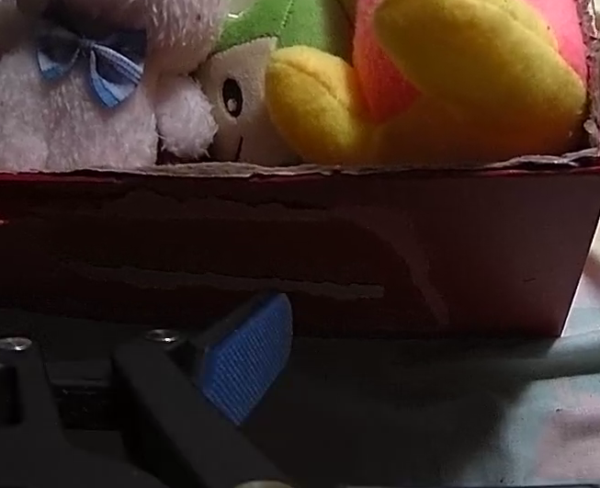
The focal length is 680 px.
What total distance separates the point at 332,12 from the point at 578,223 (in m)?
0.121

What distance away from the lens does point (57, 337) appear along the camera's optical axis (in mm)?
319

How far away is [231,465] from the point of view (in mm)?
70

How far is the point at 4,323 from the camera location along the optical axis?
0.330m

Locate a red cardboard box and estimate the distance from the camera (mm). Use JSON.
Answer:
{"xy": [250, 244], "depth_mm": 214}

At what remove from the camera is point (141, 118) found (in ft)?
0.742

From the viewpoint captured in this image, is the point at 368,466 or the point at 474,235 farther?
the point at 368,466

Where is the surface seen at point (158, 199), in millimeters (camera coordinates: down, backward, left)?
(-12, -194, 41)

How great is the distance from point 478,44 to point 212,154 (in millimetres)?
128

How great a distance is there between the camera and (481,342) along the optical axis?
27.1cm

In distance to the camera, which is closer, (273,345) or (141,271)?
(273,345)

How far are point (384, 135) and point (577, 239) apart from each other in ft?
0.216

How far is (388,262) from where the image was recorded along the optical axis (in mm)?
215

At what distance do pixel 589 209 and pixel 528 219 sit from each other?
0.017 metres

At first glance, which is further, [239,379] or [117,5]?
[117,5]

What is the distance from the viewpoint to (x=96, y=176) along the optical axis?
0.191 metres

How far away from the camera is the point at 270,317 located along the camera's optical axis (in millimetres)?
128

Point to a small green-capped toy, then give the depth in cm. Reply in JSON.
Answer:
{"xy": [273, 33], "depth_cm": 23.7}

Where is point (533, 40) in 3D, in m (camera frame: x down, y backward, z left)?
(-0.049, -0.152, -0.055)
